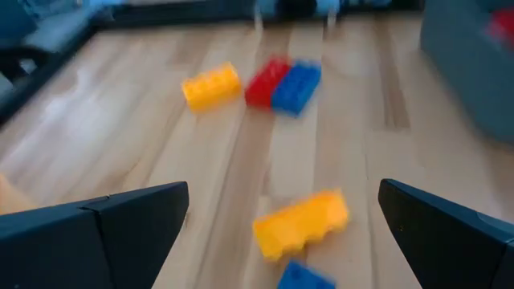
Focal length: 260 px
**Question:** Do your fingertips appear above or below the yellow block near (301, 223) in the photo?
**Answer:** Above

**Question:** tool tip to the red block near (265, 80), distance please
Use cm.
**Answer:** Roughly 19.7 cm

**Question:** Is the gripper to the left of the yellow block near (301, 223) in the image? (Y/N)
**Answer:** Y

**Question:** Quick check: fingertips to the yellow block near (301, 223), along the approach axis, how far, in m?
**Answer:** Roughly 0.054 m

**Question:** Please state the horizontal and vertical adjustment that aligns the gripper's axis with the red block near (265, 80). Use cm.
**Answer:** 0.4 cm left, 2.6 cm up

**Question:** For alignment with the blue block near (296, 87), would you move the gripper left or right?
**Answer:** Right

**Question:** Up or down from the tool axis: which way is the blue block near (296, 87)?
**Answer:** Up

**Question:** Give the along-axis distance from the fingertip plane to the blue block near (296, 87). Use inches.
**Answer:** Roughly 7.1 in

